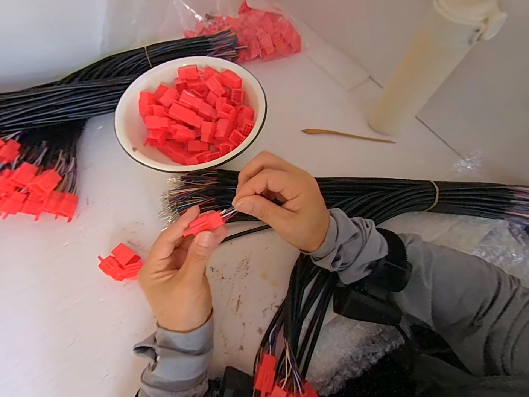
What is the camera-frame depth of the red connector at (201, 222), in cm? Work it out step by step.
Opposite edges: (182, 234), (221, 216)
True size parallel to the image plane ≈ 4.1 cm
Size in pixels = √((221 - 182)² + (234 - 216)²) = 43 px
Focal length ≈ 220 px
Distance from the camera = focal length · true size / size in pixels = 220 · 4.1 / 43 = 21.0 cm
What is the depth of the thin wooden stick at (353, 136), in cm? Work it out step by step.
Opposite edges: (301, 130), (394, 141)
True size parallel to the image plane ≈ 15.8 cm
Size in pixels = √((394 - 301)² + (141 - 130)²) = 94 px
Distance from the camera = focal length · true size / size in pixels = 220 · 15.8 / 94 = 37.0 cm
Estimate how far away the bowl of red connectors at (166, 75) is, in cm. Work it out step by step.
Opposite edges: (114, 114), (266, 114)
True size parallel to the image plane ≈ 24.4 cm
Size in pixels = 266 - 114 = 152 px
Distance from the camera = focal length · true size / size in pixels = 220 · 24.4 / 152 = 35.3 cm
